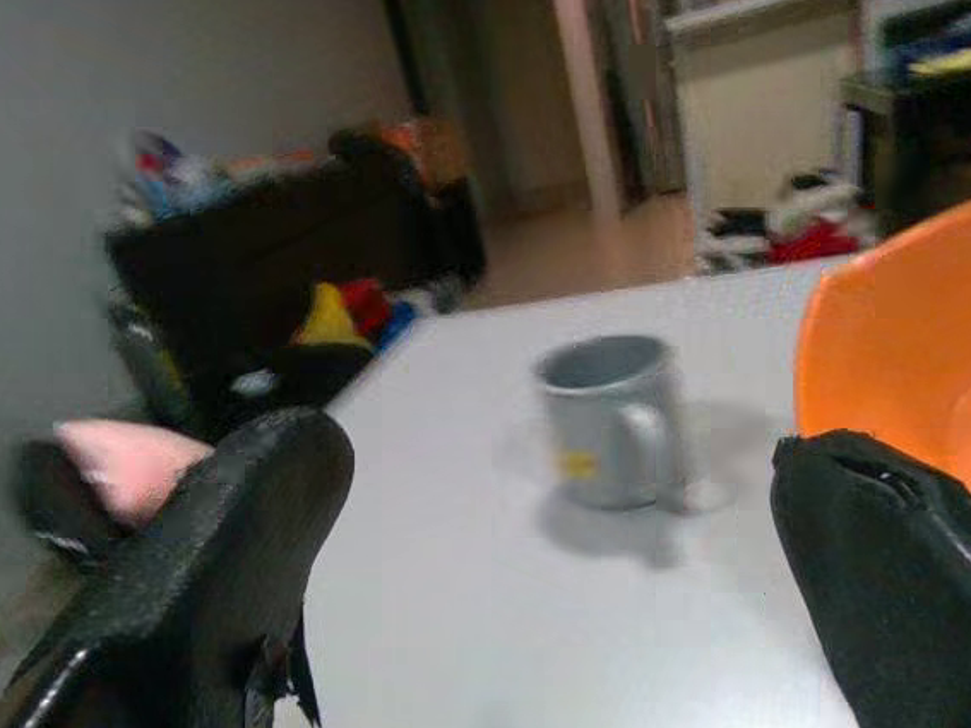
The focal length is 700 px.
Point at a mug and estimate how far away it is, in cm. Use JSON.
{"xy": [622, 434], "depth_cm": 38.6}
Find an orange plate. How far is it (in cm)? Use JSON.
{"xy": [946, 405], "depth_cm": 27.3}
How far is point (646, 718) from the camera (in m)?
0.282
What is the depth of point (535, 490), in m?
0.451
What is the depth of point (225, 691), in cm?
6.7
